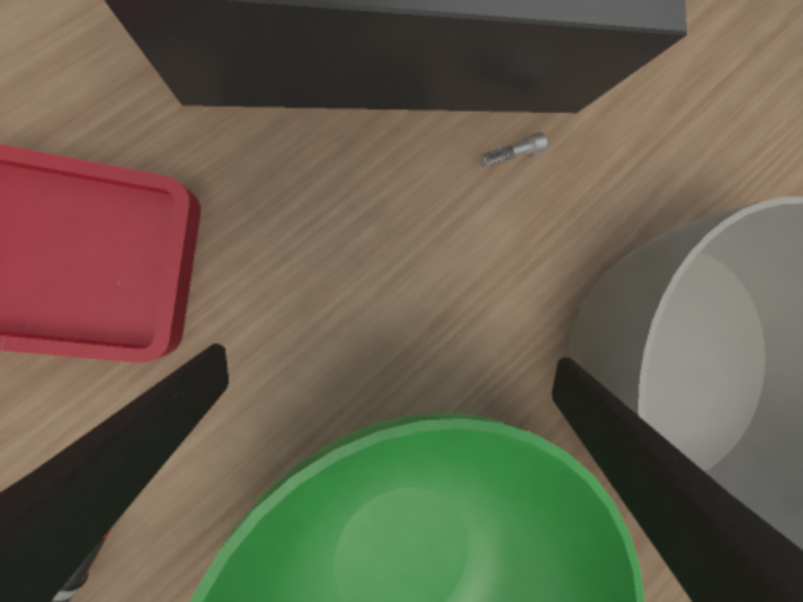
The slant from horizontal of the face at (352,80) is 90°.
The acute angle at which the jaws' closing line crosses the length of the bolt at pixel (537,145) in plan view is 22°.
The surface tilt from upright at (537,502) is 41°.
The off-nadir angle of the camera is 12°.
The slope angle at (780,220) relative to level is 84°.
